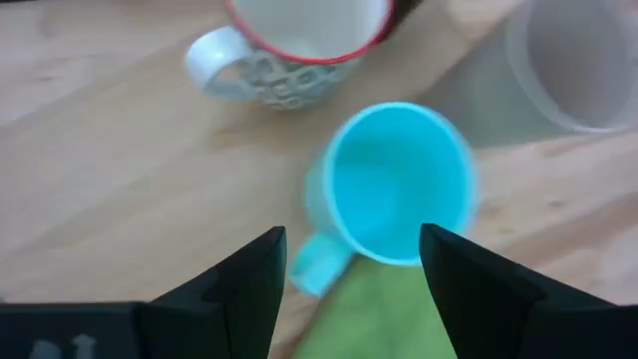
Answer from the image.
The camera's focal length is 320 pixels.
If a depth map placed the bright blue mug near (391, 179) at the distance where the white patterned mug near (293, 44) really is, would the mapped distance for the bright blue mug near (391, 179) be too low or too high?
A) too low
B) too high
A
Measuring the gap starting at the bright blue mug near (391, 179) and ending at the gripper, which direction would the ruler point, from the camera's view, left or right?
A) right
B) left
B
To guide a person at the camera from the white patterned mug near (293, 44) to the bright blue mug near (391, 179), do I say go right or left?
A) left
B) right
B
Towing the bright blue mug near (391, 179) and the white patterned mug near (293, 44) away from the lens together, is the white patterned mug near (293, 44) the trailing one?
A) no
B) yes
B
